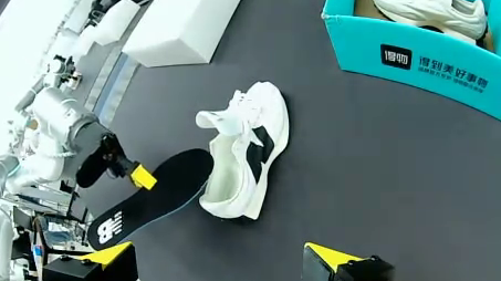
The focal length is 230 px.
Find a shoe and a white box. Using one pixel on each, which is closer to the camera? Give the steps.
Shoe: at (253, 125), depth ≈ 42.2 cm
White box: at (183, 25), depth ≈ 55.2 cm
Depths: 42.2 < 55.2
Closer: shoe
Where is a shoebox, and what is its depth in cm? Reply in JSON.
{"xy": [394, 56], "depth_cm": 28.2}
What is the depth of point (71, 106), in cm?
40.7
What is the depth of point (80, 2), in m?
2.794
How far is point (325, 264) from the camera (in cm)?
8.1
